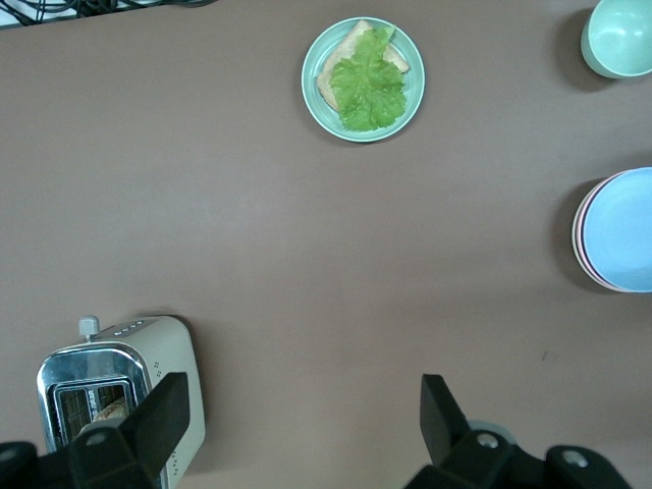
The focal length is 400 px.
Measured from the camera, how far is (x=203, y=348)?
27.35 inches

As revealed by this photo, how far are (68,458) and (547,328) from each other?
29.03 inches

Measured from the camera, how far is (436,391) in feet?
0.435

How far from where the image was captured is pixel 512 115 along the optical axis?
662 millimetres

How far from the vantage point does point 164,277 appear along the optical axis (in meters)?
0.689

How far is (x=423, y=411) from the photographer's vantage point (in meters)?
0.148

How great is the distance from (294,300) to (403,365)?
222mm

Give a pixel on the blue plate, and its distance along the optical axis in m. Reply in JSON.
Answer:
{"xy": [623, 229], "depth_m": 0.652}

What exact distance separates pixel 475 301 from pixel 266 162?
0.431 metres

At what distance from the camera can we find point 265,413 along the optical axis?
69.9 cm

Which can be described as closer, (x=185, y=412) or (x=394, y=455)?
(x=185, y=412)

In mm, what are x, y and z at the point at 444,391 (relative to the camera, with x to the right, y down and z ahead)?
(39, 48, 133)

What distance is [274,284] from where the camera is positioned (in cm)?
68.5

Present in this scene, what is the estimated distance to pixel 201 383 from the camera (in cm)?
69.8

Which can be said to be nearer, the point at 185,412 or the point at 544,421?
the point at 185,412

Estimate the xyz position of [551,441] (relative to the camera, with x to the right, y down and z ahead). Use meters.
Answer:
(0.393, 0.341, 0.691)

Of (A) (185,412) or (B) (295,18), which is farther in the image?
(B) (295,18)

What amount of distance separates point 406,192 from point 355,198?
0.292ft
